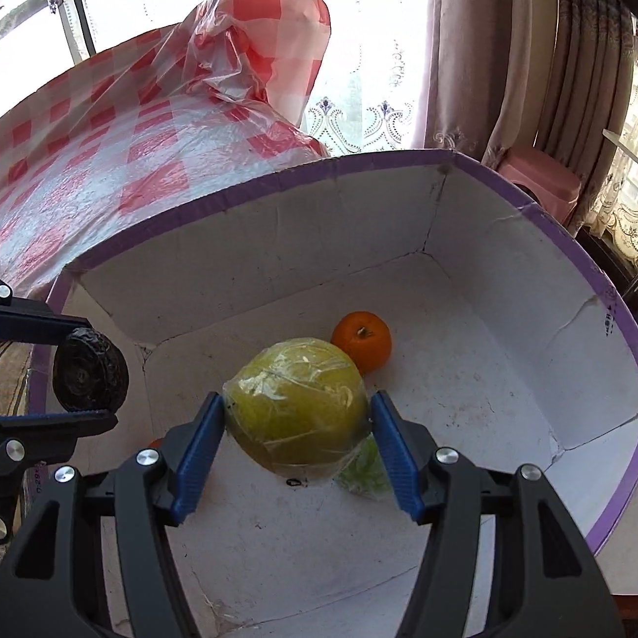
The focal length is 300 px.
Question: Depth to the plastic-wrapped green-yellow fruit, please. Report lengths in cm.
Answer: 9.8 cm

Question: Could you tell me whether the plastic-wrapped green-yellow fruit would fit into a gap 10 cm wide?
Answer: yes

